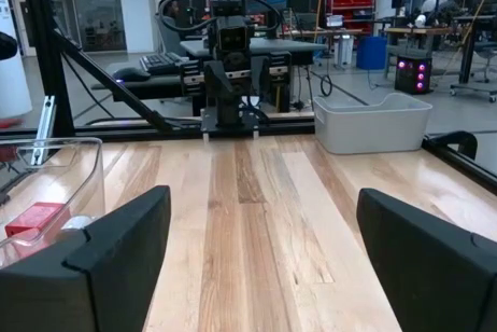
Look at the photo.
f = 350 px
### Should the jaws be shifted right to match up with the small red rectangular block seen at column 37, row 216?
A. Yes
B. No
B

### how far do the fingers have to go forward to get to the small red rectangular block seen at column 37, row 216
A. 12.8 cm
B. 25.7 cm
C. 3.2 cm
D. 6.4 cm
B

